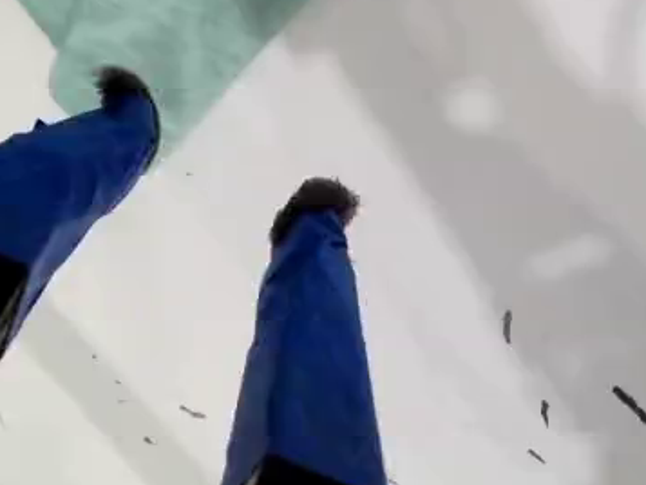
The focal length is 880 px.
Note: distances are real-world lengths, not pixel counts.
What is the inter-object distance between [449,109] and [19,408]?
22.7 centimetres

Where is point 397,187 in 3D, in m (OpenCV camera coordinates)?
(0.020, -0.015, 0.243)

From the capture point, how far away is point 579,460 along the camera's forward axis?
0.849 feet

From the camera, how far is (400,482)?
29.0 centimetres

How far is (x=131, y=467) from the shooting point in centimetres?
34.4

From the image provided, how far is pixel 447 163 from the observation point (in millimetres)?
235

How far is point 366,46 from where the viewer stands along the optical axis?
229 mm

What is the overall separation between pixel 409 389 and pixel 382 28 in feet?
0.362

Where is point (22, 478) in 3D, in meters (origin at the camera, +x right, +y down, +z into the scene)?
(-0.130, 0.103, 0.378)

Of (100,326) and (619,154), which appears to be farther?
(100,326)

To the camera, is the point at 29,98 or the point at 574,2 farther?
the point at 29,98

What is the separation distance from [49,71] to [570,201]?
0.521 feet

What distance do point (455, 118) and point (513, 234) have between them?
0.034 metres

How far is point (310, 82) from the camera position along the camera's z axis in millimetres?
240

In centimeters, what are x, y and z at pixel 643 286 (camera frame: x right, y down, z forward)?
(8.0, 1.1, 22.8)

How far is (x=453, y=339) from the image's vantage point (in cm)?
25.8

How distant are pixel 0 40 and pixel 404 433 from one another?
0.582 ft

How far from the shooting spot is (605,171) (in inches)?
8.63

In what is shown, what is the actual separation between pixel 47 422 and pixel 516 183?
221 millimetres

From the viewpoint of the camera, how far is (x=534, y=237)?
0.768 ft
